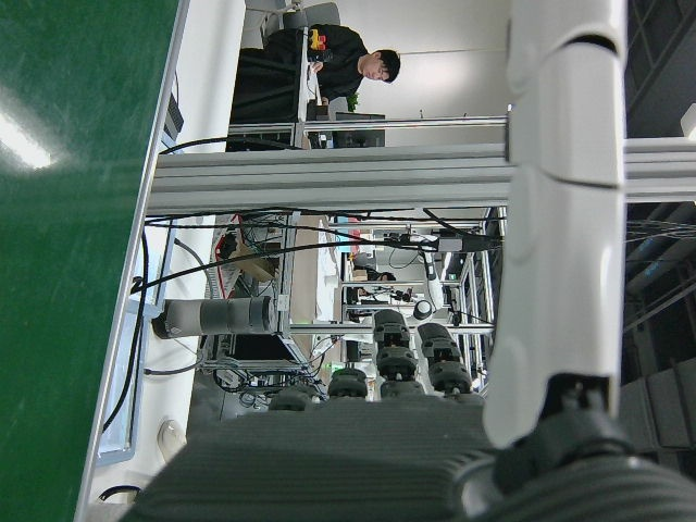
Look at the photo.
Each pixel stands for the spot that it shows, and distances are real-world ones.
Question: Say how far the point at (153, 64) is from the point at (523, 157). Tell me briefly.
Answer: Best guess: 34.1 centimetres.

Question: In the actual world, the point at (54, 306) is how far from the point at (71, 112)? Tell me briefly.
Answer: Roughly 10.6 centimetres.

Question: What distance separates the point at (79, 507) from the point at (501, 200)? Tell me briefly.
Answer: Around 43.4 centimetres, point to point.

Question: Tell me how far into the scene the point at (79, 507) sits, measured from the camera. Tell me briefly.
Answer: About 28.3 centimetres.

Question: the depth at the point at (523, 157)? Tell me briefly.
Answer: Maybe 11.9 centimetres.

